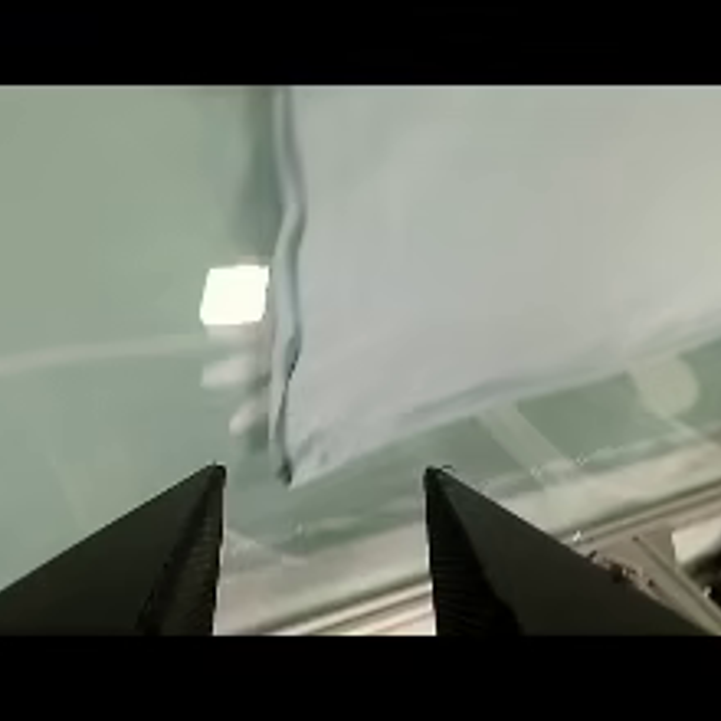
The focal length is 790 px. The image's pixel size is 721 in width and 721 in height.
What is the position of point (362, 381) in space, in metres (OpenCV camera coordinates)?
(0.001, 0.008, 0.300)

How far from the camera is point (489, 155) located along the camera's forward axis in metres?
0.265

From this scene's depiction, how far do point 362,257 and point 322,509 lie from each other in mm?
126

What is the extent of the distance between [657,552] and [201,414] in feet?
1.247

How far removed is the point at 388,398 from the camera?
0.313m

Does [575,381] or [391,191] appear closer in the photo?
[391,191]

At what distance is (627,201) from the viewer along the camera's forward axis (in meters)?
0.314

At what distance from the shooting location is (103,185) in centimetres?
20.6

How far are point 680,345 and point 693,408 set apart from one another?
7.2cm

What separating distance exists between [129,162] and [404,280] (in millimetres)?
107

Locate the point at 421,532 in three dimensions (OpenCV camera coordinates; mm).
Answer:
(30, 86, 394)

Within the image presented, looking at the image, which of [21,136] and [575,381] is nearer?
[21,136]

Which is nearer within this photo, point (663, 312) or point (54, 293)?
point (54, 293)

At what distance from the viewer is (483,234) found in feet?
0.931

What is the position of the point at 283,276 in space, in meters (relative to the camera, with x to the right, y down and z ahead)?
(-0.025, -0.027, 0.251)

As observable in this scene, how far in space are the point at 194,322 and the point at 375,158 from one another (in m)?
0.075

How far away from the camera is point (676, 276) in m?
0.362

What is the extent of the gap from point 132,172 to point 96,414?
0.265 feet

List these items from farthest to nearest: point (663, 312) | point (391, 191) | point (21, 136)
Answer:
1. point (663, 312)
2. point (391, 191)
3. point (21, 136)

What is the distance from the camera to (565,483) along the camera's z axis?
1.446 feet

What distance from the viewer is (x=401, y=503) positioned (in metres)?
0.367

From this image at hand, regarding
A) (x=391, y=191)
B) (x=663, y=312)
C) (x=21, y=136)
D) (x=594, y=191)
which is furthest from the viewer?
(x=663, y=312)

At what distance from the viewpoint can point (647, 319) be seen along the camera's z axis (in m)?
0.371
